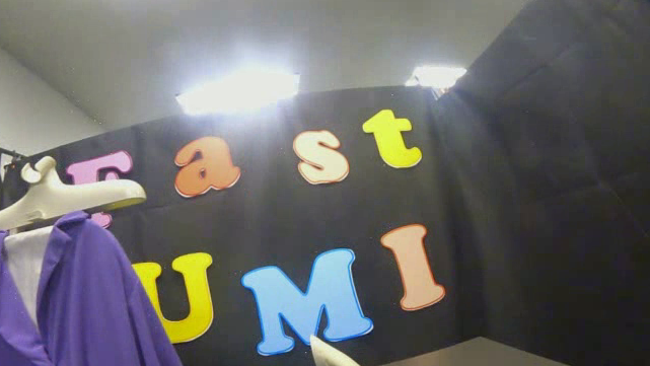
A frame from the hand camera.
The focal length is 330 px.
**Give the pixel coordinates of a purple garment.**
(92, 341)

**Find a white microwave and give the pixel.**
No white microwave visible

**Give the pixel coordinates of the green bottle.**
Green bottle not visible

